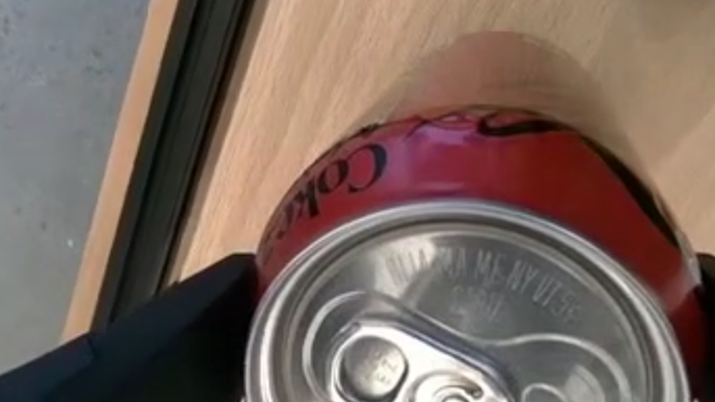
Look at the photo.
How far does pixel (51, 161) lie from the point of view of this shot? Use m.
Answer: Approx. 1.150 m
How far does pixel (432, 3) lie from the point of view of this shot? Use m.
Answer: Approx. 0.189 m
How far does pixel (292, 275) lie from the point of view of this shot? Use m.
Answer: Approx. 0.083 m
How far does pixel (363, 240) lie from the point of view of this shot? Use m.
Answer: Approx. 0.080 m
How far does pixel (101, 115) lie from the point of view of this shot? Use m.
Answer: Approx. 1.104 m
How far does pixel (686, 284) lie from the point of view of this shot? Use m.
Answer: Approx. 0.083 m
